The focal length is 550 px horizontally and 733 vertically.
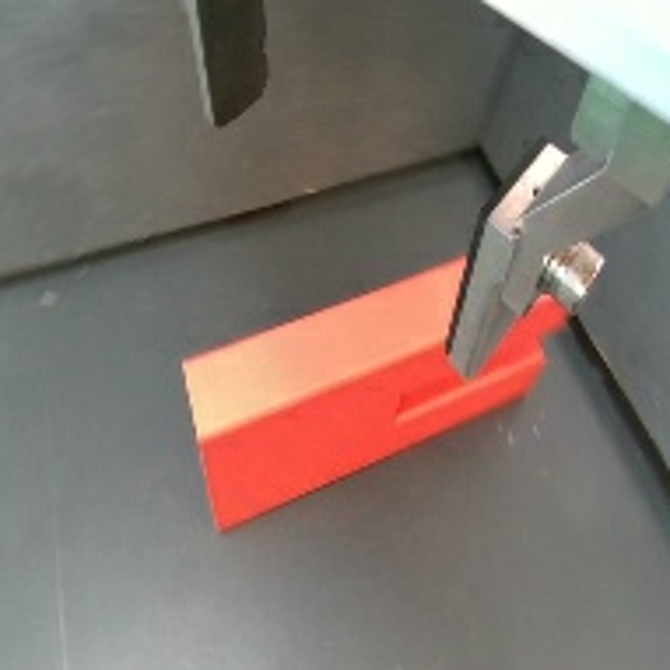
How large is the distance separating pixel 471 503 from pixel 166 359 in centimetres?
14.7

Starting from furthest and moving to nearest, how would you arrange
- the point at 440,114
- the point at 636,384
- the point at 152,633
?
the point at 440,114 → the point at 636,384 → the point at 152,633

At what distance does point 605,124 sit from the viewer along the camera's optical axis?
9.8 cm

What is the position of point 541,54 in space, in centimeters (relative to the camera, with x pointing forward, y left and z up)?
(30.9, -11.7, 12.0)

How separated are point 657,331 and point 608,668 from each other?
0.112m

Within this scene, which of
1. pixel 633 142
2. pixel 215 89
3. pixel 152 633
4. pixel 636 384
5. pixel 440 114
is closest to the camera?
pixel 633 142

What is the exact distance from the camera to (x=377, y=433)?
0.223 m

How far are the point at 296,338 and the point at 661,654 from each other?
0.169 m

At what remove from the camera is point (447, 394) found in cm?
23.1

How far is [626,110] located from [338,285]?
0.197 m

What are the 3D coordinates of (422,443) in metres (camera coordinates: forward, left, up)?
(0.248, -0.039, -0.036)

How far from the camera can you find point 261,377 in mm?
184

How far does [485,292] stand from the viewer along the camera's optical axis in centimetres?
12.6

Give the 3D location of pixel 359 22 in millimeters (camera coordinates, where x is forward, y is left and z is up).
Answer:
(290, -13, 126)

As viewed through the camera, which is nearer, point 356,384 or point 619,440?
point 356,384

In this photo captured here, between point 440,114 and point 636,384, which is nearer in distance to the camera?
point 636,384

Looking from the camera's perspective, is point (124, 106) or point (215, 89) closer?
point (215, 89)

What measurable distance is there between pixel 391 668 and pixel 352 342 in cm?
9.4

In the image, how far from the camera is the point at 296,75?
285 mm

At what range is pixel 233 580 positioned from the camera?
216 mm

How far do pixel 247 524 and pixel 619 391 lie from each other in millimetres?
177

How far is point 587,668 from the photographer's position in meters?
0.213

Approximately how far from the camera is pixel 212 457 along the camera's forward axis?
18.2 centimetres
